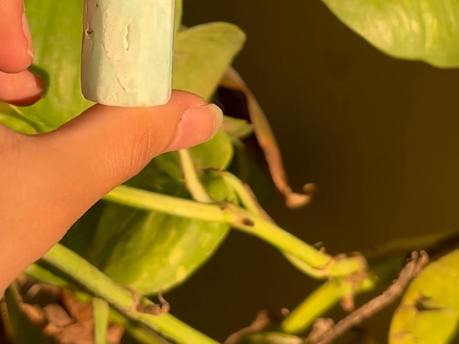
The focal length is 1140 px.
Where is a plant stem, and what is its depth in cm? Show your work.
Position in the image: (241, 223)
Endpoints: (118, 186), (360, 269)
Apparent span = √((360 - 118)² + (269 - 186)²) = 256 px
True span ≈ 7.9 cm
Distance from the camera = focal length × true span / apparent span = 1140 × 7.9 / 256 = 35.2 cm
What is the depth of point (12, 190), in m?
0.24
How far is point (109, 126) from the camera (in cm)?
25.9
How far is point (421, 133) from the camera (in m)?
0.40
